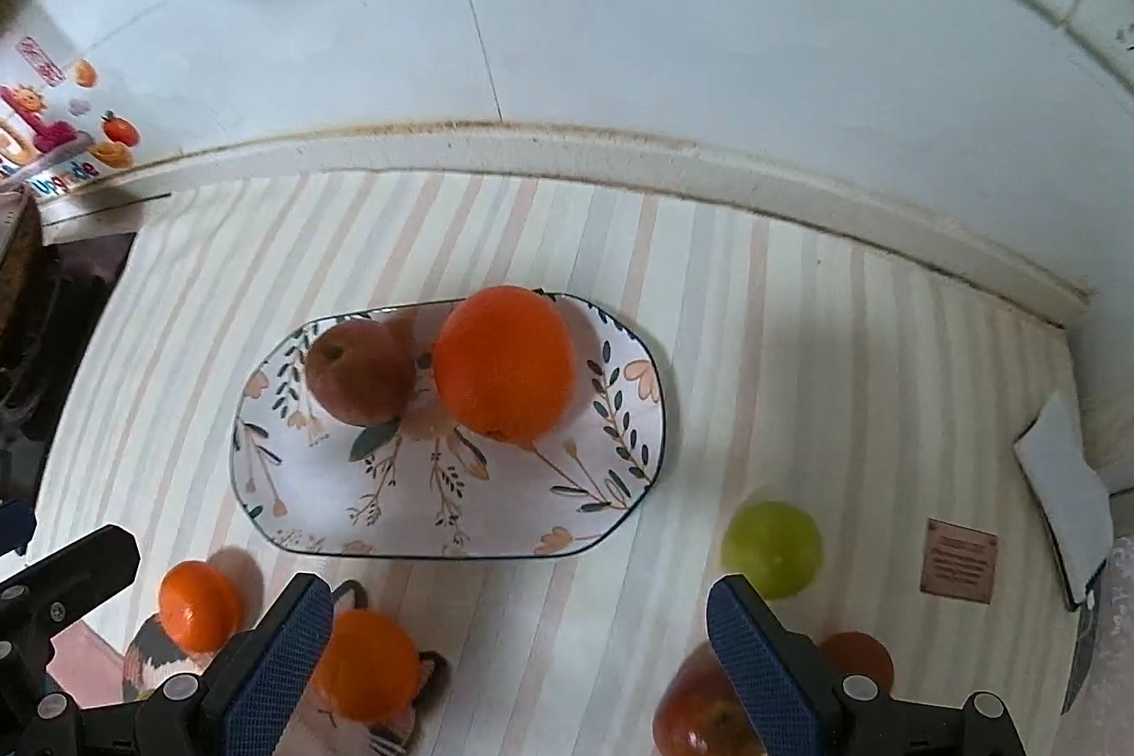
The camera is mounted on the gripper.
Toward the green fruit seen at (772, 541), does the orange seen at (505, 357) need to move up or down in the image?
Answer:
down
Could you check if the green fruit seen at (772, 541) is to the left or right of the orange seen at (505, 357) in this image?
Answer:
right
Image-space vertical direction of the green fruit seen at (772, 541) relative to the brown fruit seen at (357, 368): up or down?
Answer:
down
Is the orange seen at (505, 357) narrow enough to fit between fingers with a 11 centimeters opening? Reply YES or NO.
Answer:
YES
